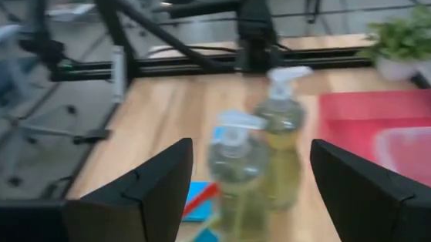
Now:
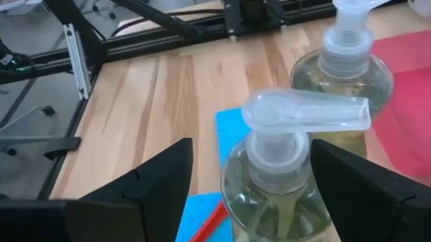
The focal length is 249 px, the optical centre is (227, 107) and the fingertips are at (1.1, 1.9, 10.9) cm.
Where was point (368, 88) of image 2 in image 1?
[293, 117]
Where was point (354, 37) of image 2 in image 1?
[283, 91]
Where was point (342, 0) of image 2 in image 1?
[273, 73]
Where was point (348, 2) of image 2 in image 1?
[277, 74]
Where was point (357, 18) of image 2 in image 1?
[283, 83]
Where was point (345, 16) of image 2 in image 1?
[276, 81]
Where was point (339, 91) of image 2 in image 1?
[276, 117]
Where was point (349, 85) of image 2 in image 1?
[283, 114]
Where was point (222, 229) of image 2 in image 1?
[205, 205]
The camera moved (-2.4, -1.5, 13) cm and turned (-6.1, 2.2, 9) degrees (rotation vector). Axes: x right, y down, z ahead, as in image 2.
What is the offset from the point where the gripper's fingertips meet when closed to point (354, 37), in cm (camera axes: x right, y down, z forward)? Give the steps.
In image 1: (283, 91)
Lens distortion: small
Without the rotation = (283, 91) rotated by (6.1, -2.2, -9) degrees = (269, 56)
Parallax in x = 269 - 354 = -85 px
Pixels from centre = 269 - 227 = 42 px
Depth = (focal length * move right - pixels from centre * move ahead) / parallax = (249 * (-2.4) - 42 * 13) / (-85) = (-597.6 - 546) / (-85) = -1143.6 / (-85) = 13.5 cm
Right of the camera = (x - centre x) * depth / focal length = (354 - 227) * 13.5 / 249 = 6.9 cm
Down from the camera = (y - centre y) * depth / focal length = (37 - 107) * 13.5 / 249 = -3.8 cm
From the fingertips = (right, down, depth) - fingertips = (6.9, -3.8, 13.5) - (1.1, 1.9, 10.9) = (5.8, -5.7, 2.6) cm
Between the fingers? no
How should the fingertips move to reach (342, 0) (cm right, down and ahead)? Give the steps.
In image 1: (273, 73)
Lens distortion: small
Without the rotation = (273, 73) rotated by (6.1, -2.2, -9) degrees = (256, 40)
Parallax in x = 256 - 342 = -86 px
Pixels from centre = 256 - 227 = 29 px
Depth = (focal length * move right - pixels from centre * move ahead) / parallax = (249 * (-2.4) - 29 * 13) / (-86) = (-597.6 - 377) / (-86) = -974.6 / (-86) = 11.3 cm
Right of the camera = (x - centre x) * depth / focal length = (342 - 227) * 11.3 / 249 = 5.2 cm
Down from the camera = (y - centre y) * depth / focal length = (0 - 107) * 11.3 / 249 = -4.9 cm
From the fingertips = (right, down, depth) - fingertips = (5.2, -4.9, 11.3) - (1.1, 1.9, 10.9) = (4.1, -6.8, 0.4) cm
Between the fingers? no
